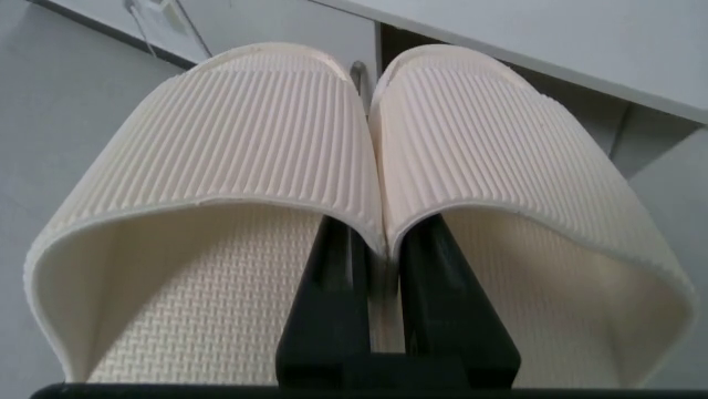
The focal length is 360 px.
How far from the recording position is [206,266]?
0.634 ft

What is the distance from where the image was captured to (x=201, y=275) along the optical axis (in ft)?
0.629

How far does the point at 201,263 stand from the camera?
19.4 cm
